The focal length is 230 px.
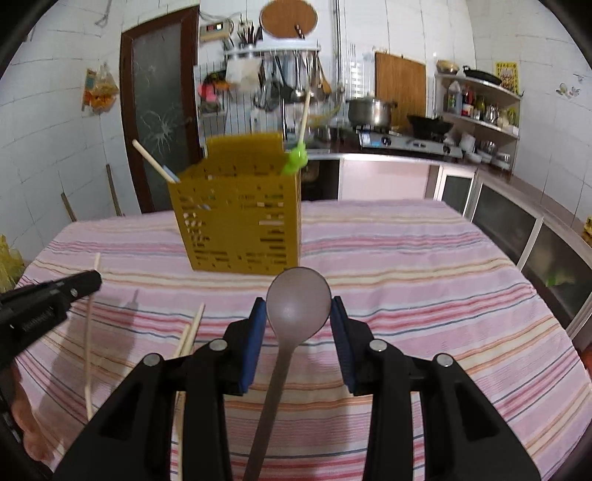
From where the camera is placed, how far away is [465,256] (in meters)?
0.288

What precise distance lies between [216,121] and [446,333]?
1575mm

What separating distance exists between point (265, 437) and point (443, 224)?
437mm

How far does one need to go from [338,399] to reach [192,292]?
0.672 feet

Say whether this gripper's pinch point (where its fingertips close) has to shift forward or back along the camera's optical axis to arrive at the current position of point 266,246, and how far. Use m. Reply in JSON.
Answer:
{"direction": "forward", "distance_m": 0.135}

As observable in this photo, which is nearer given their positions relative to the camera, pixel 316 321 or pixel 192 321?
pixel 316 321

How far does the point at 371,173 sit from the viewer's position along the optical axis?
1054 mm

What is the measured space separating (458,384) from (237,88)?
147.6cm

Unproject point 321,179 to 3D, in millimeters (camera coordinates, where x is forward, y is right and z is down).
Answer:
(1127, 124, -324)

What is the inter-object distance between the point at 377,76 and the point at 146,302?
1707 mm

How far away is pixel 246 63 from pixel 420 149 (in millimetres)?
1101

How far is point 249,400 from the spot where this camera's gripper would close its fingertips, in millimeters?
103

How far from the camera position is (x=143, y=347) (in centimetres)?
18.3

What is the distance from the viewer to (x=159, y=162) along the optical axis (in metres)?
1.406

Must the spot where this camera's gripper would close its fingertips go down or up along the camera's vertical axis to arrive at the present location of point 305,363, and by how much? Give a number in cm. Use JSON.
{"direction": "down", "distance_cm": 7.0}

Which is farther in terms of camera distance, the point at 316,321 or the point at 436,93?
the point at 436,93

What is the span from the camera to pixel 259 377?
6.71 inches

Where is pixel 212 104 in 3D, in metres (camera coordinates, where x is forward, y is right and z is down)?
(1.109, -0.503, -0.826)

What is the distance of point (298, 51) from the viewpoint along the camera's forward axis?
1057 millimetres

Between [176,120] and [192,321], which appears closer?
[192,321]

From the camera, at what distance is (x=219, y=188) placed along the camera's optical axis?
0.228 m

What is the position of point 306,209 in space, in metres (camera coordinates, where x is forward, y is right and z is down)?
(0.422, 0.017, -0.063)

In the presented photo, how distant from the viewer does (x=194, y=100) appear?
1.189 metres

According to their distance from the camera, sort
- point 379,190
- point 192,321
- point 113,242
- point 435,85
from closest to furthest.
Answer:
1. point 192,321
2. point 113,242
3. point 379,190
4. point 435,85

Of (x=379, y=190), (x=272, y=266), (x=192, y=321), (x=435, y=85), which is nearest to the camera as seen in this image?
(x=192, y=321)

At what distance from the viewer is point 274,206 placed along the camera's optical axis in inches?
9.30

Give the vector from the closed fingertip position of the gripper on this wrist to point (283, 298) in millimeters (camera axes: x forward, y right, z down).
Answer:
(1, -9, -5)
